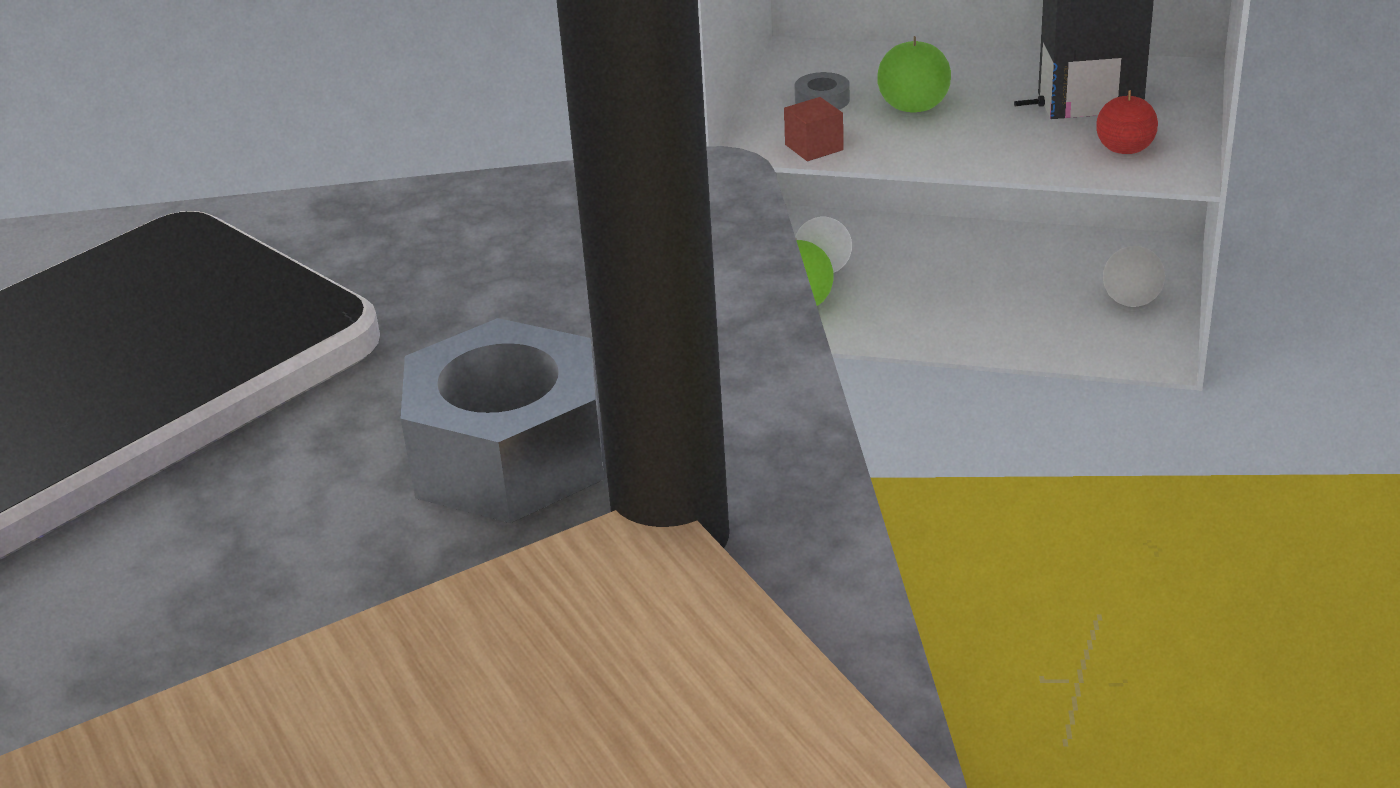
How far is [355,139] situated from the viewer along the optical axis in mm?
2499

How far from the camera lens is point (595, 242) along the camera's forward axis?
263 mm

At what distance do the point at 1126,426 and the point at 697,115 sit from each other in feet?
5.53

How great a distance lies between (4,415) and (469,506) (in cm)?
8.7

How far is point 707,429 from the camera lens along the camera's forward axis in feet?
0.93

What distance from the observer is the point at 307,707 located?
0.26m

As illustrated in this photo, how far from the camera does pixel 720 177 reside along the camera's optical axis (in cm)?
40.0

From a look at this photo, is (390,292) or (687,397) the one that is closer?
(687,397)

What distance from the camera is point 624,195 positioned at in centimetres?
25.6

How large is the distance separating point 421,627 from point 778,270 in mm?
125

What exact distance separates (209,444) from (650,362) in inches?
3.93

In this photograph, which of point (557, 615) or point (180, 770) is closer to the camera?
point (180, 770)

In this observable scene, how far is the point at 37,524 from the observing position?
30.8cm

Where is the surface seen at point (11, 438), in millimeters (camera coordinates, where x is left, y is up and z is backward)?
(119, -8, -321)

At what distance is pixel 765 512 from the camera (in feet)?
1.00

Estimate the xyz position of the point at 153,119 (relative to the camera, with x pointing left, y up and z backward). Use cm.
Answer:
(76.0, 38.2, -258.3)

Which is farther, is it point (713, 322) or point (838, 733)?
point (713, 322)
